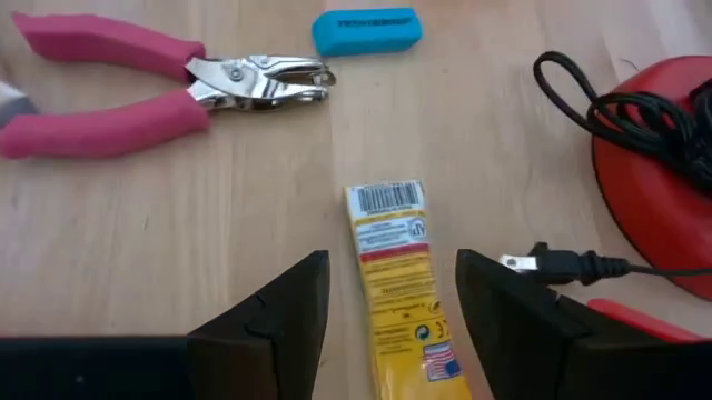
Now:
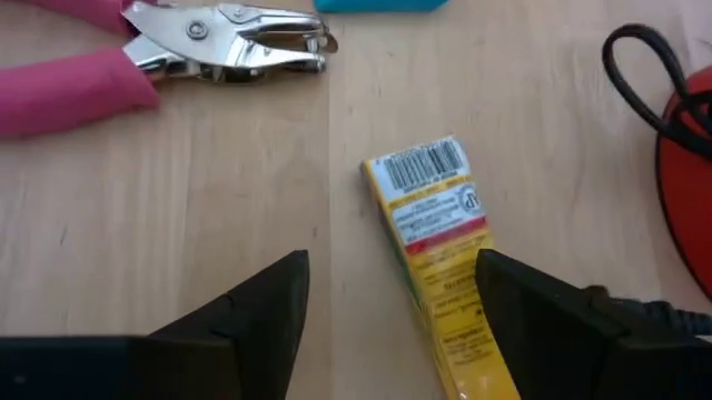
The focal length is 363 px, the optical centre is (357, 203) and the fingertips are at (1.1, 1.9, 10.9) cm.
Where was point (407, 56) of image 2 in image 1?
[390, 84]
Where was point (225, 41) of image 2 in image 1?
[255, 81]
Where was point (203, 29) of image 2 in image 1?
[239, 73]
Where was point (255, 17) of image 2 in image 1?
[275, 63]
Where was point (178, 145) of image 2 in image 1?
[223, 157]
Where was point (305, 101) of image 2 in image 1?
[313, 120]
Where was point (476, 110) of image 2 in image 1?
[444, 123]
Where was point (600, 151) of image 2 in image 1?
[545, 151]
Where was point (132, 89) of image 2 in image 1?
[193, 117]
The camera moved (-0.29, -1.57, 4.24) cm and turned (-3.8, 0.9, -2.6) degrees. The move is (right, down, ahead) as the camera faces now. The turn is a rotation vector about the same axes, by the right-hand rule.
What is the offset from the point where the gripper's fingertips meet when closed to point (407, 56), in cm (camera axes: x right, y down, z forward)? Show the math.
Same point in image 1: (390, 84)
Lens distortion: small
With the camera's turn undone = (390, 84) rotated by (3.8, -0.9, 2.6) degrees = (391, 58)
Shift in x = 391 - 407 = -16 px
Pixels from centre = 391 - 357 = 34 px
Depth = (focal length * move right - pixels from centre * move ahead) / shift = (363 * (-0.29) - 34 * 4.24) / (-16) = (-105.27 - 144.16) / (-16) = -249.43 / (-16) = 15.6 cm
Right of the camera = (x - centre x) * depth / focal length = (407 - 357) * 15.6 / 363 = 2.1 cm
Down from the camera = (y - centre y) * depth / focal length = (56 - 203) * 15.6 / 363 = -6.3 cm
From the fingertips = (right, down, depth) - fingertips = (2.1, -6.3, 15.6) - (1.1, 1.9, 10.9) = (1.0, -8.2, 4.7) cm
Would closing now pinch that exact spot? no
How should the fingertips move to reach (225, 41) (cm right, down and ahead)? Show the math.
Same point in image 1: (255, 81)
Lens distortion: small
With the camera's turn undone = (255, 81) rotated by (3.8, -0.9, 2.6) degrees = (252, 48)
Shift in x = 252 - 225 = 27 px
Pixels from centre = 252 - 357 = -105 px
Depth = (focal length * move right - pixels from centre * move ahead) / shift = (363 * (-0.29) - (-105) * 4.24) / 27 = (-105.27 - (-445.2)) / 27 = 339.93 / 27 = 12.6 cm
Right of the camera = (x - centre x) * depth / focal length = (225 - 357) * 12.6 / 363 = -4.6 cm
Down from the camera = (y - centre y) * depth / focal length = (41 - 203) * 12.6 / 363 = -5.6 cm
From the fingertips = (right, down, depth) - fingertips = (-4.6, -5.6, 12.6) - (1.1, 1.9, 10.9) = (-5.7, -7.5, 1.7) cm
Would closing now pinch that exact spot? no
